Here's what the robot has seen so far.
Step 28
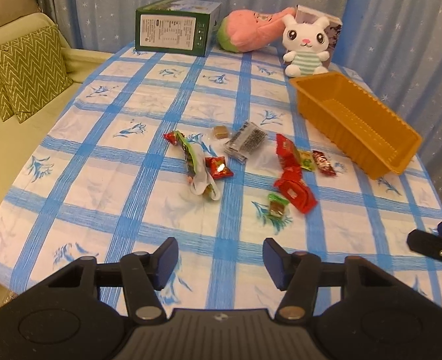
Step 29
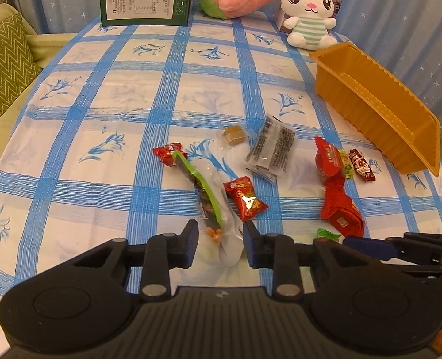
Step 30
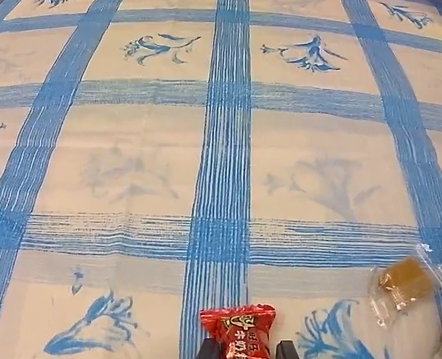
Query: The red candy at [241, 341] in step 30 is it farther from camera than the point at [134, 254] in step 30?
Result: no
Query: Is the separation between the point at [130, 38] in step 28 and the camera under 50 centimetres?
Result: no
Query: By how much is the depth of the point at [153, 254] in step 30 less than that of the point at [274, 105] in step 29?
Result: 11.1 centimetres
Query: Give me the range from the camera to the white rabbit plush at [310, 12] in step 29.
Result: 36.0 centimetres
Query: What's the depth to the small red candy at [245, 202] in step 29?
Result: 20.5 centimetres
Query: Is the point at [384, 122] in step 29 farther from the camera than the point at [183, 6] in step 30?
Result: no
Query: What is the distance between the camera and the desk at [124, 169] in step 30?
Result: 23.2 centimetres
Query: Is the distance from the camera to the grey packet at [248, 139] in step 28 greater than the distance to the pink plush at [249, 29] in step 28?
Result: no
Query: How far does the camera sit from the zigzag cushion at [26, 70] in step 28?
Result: 76.3 centimetres
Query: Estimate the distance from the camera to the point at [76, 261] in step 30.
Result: 19.4 centimetres
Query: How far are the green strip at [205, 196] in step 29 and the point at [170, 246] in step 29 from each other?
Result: 10.1 centimetres
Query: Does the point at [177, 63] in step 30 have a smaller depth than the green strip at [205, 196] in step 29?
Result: no
